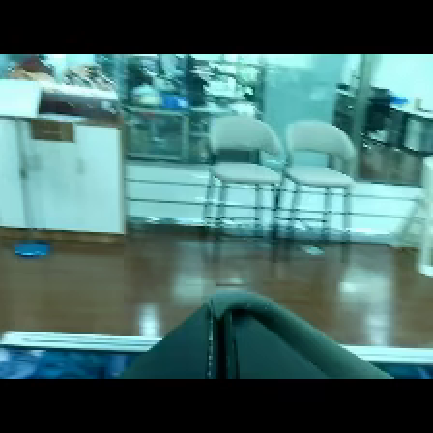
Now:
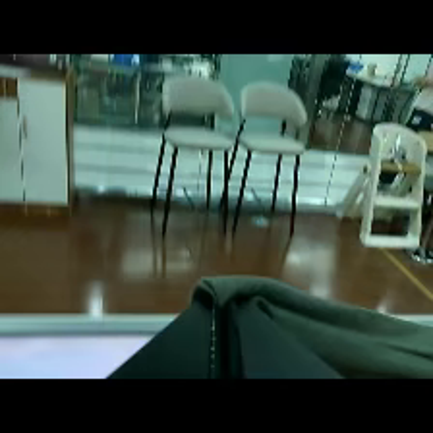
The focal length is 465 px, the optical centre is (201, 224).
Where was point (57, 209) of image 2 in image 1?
[111, 238]
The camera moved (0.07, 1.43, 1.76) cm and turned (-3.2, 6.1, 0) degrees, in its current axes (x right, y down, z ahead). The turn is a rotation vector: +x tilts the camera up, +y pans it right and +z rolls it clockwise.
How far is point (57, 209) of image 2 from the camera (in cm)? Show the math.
Same point in image 1: (111, 238)
Lens distortion: small
Without the rotation = (111, 238) rotated by (3.2, -6.1, 0) degrees = (58, 212)
Shift in y = 212 - 209 = 3 px, too small to triangulate
Depth ≈ 256.3 cm
